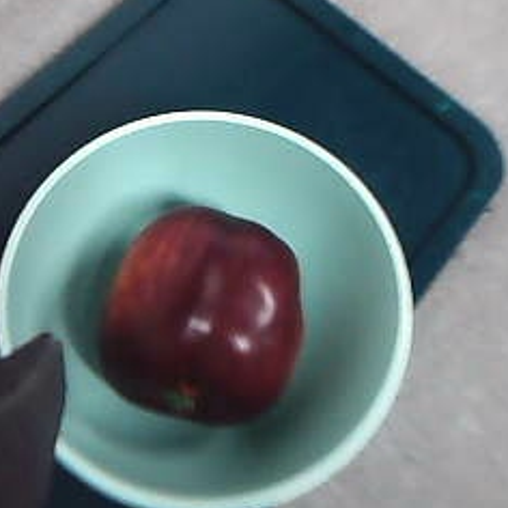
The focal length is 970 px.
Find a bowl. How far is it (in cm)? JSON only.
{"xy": [240, 164], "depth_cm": 33.0}
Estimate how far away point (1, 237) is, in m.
0.34
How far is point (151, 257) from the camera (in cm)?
29.9
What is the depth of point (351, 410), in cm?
29.3
